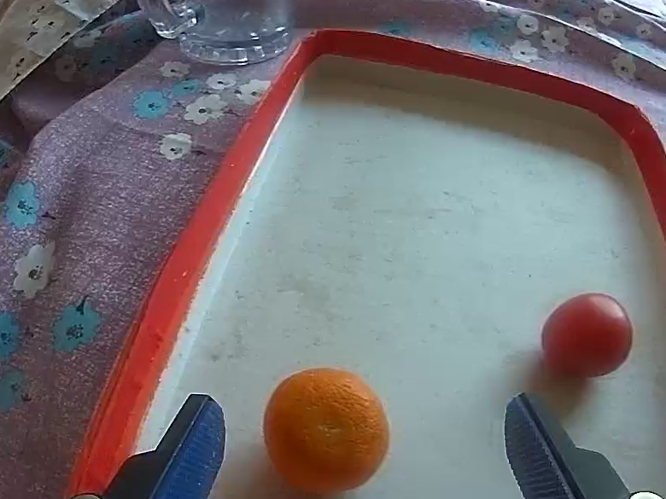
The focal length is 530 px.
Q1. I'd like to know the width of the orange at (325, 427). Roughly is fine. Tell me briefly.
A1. 3 cm or so.

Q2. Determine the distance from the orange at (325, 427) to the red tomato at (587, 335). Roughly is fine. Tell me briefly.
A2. 10 cm

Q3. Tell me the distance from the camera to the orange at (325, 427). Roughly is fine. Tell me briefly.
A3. 13 cm, roughly.

